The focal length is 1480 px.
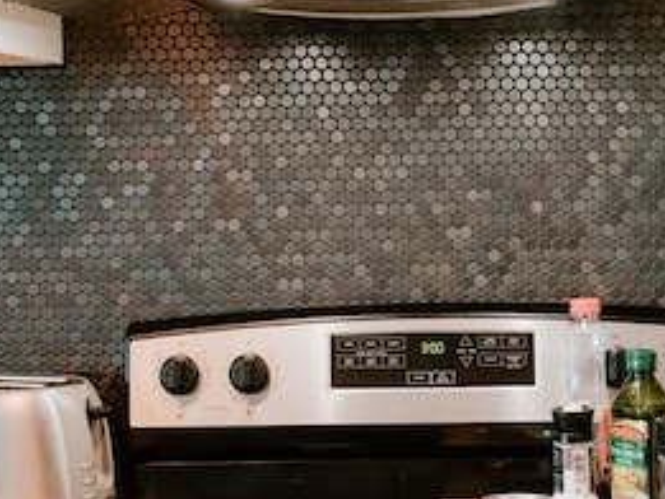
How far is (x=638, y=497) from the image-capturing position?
172cm

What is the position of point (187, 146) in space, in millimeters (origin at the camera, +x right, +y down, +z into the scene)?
(-199, -142, 2063)

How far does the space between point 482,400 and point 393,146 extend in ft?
1.21

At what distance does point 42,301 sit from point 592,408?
78 centimetres

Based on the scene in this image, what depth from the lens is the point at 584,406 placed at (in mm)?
1790

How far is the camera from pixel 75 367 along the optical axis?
2.09m

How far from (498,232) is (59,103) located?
2.07 feet

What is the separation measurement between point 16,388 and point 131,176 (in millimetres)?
350

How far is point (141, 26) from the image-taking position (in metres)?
2.06

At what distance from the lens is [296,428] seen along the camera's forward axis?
1970 millimetres

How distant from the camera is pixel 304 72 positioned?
204 centimetres

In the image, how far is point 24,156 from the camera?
2082mm

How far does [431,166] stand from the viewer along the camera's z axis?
2.03m

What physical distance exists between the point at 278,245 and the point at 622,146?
49cm

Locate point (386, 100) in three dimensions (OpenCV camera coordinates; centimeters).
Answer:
(7, -20, 203)

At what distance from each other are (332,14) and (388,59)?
4.5 inches

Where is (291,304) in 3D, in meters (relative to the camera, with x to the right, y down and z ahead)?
(-0.06, 0.08, 2.05)

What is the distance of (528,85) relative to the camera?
2.01m
